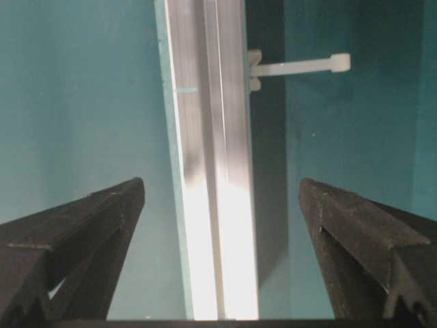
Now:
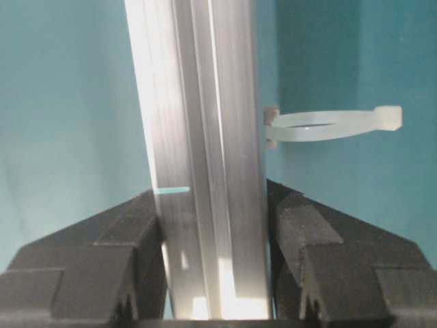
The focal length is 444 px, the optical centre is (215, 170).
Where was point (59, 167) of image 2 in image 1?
out of view
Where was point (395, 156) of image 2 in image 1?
out of view
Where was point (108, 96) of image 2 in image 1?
[55, 86]
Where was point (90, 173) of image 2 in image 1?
[31, 194]
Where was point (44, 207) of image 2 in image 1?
out of view
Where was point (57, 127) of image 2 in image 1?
out of view
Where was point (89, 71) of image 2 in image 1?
[27, 50]
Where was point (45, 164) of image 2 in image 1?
out of view
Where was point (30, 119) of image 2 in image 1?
out of view
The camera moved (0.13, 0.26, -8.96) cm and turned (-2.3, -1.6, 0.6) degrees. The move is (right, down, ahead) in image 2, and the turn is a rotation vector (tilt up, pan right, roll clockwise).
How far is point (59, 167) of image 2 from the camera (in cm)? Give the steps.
In image 1: out of view, so can't triangulate
Depth by eye ≈ 32.6 cm
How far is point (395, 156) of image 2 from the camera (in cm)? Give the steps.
In image 1: out of view, so can't triangulate
Depth by eye ≈ 32.5 cm
